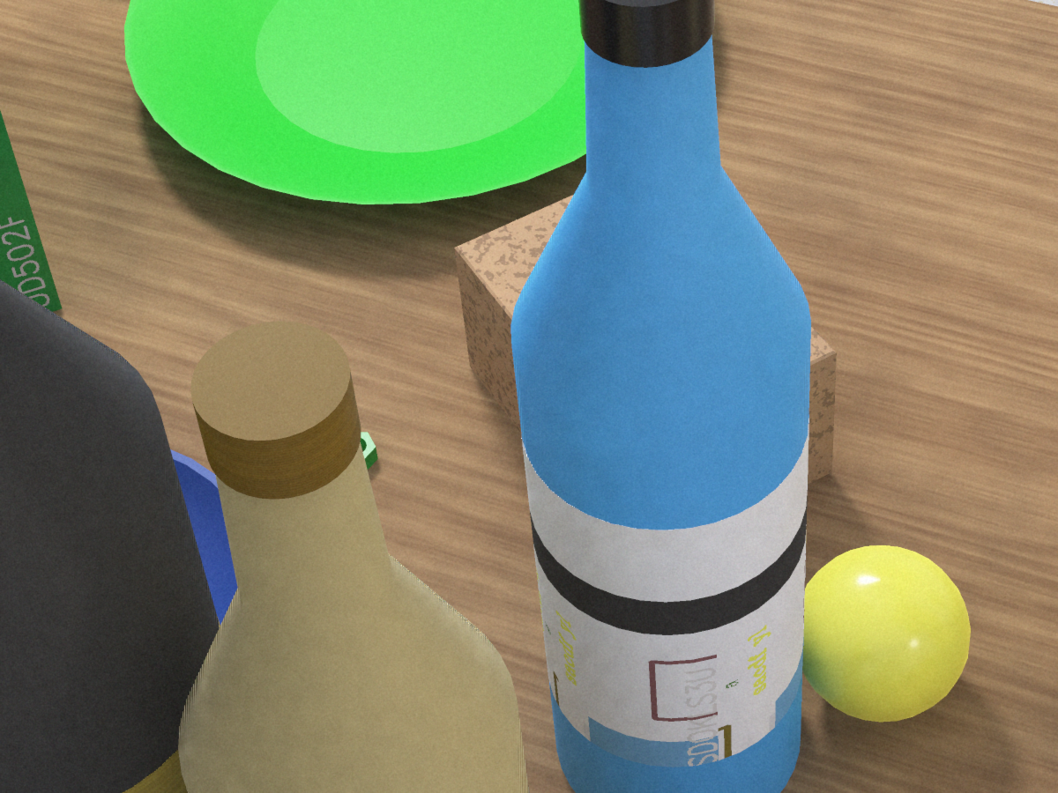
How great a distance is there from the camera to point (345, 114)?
0.946 m

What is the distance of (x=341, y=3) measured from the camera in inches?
39.04

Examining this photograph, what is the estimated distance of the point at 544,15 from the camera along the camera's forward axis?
38.48 inches

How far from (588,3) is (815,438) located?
0.985 feet

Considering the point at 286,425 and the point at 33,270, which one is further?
the point at 33,270

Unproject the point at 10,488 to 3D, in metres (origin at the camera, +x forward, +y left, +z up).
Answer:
(0.498, 0.107, -0.019)

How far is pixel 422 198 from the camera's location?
88.2 cm

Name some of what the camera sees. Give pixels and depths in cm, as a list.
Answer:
- ball (883,633): 71.0 cm

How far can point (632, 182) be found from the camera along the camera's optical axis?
55.4 cm

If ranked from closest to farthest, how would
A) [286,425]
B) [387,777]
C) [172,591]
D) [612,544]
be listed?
[286,425]
[387,777]
[172,591]
[612,544]

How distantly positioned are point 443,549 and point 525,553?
2.8cm

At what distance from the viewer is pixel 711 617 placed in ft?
2.106

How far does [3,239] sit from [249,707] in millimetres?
398

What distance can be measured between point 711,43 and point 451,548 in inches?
11.95

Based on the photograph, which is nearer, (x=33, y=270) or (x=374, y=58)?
(x=33, y=270)

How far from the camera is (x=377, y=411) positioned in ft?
2.778

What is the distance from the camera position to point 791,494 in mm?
629

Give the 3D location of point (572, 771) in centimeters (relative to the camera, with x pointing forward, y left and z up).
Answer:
(72.9, -1.3, -11.3)
